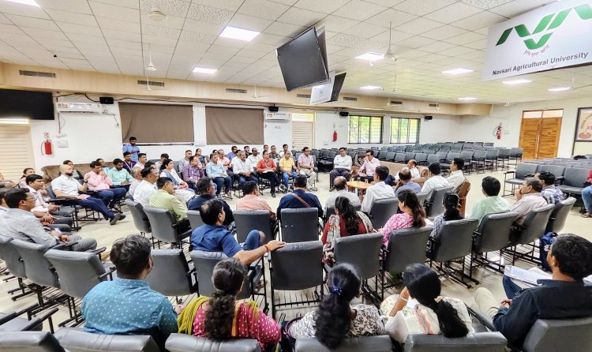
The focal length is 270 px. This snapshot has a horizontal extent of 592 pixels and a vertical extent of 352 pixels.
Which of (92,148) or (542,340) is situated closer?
(542,340)

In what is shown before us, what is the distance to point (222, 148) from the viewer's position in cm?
988

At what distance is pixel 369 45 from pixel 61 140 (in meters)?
8.24

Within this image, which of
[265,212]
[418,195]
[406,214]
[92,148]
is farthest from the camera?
[92,148]

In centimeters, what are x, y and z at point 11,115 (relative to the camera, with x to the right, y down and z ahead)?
(-698, -148, 652)

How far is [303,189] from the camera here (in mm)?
3684

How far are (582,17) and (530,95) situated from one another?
443 inches

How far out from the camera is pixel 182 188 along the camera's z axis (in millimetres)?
5285

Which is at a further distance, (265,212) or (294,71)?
(294,71)

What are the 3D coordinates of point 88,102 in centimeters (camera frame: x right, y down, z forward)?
(-588, -206, 751)

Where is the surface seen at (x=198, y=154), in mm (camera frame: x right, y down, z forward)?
(-2704, -602, 7375)

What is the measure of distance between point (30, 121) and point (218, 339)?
29.5ft

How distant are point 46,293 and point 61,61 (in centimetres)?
557

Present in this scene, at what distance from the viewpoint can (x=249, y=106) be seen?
10.2 m

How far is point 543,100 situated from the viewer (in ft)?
43.2

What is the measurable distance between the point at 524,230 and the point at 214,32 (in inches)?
201

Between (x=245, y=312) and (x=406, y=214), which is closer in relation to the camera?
(x=245, y=312)

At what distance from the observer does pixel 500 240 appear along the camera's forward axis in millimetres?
2918

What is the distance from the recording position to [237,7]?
349 cm

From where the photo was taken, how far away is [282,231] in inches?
133

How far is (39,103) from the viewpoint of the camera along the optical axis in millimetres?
6883

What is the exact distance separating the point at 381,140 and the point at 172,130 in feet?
35.0

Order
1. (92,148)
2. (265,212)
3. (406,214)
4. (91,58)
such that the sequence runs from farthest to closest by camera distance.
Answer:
(92,148), (91,58), (265,212), (406,214)
